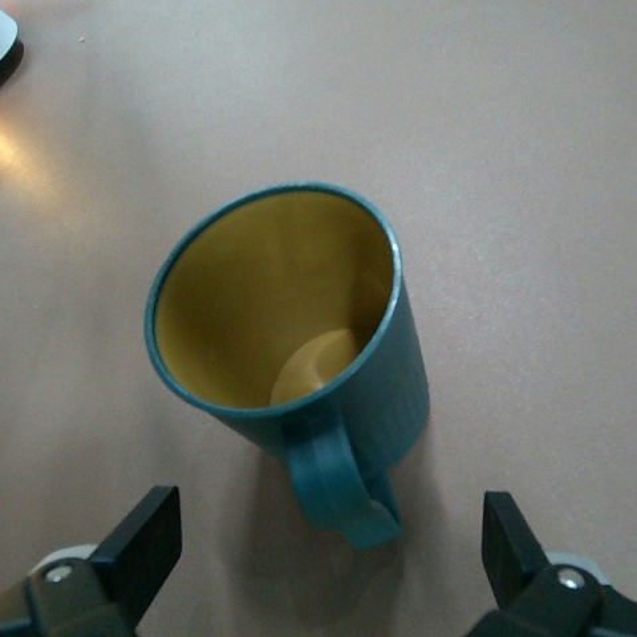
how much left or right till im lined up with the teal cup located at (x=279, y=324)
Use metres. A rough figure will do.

0.03 m to the left

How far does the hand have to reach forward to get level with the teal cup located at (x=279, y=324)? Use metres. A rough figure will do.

0.07 m

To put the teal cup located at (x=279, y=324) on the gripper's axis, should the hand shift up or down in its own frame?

up

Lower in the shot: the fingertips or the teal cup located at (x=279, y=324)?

the fingertips

